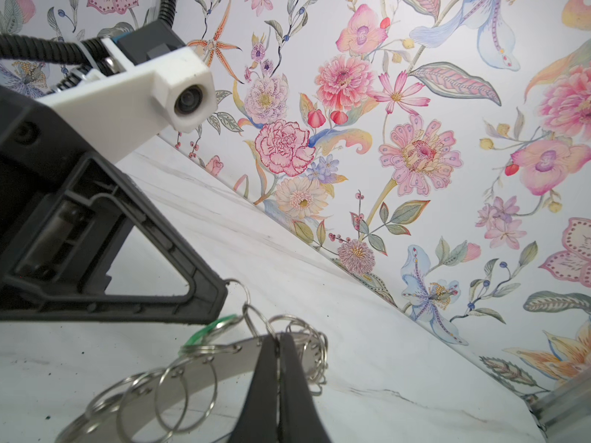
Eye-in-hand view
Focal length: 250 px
How far from the camera would you say point (375, 347) is? In cm, please. 45 cm
I'd like the distance from the camera to point (255, 375). In cm, please. 7 cm
How far is it from point (345, 71) over to point (230, 429)? In cm, please. 59 cm
distance camera point (345, 71)
In cm, please. 53 cm
is point (37, 215) closer than 4 cm to the camera no
If I'm looking through this camera, how far away is point (379, 230)? In cm, please. 60 cm
What is the distance between the camera and point (69, 227)? In cm, please. 9 cm
Not the pixel distance, the real one: how far is point (69, 227) from point (37, 215)? In cm, please. 1 cm
